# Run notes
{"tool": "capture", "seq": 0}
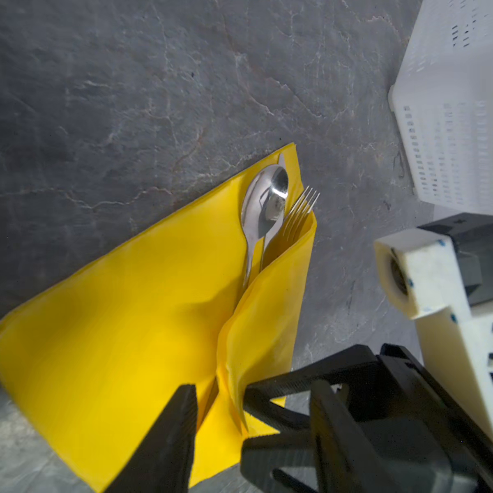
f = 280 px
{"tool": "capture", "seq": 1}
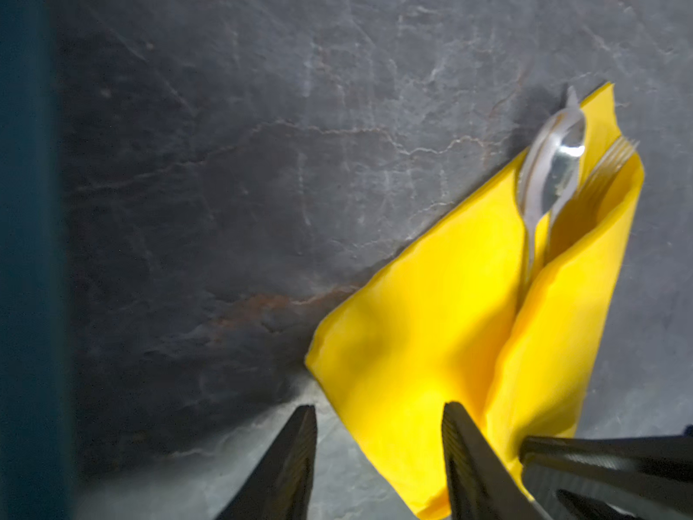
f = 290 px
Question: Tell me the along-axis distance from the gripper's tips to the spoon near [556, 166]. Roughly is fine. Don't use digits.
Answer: Seven centimetres.

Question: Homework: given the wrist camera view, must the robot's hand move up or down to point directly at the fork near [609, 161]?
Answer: Up.

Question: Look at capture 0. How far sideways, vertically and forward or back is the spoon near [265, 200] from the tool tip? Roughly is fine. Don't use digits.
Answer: One centimetre to the right; three centimetres up; eleven centimetres forward.

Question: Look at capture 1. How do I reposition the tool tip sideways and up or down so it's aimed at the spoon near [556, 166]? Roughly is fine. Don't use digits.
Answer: Eight centimetres to the right; six centimetres up.

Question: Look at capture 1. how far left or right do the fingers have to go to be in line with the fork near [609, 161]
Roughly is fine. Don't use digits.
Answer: Twelve centimetres to the right.

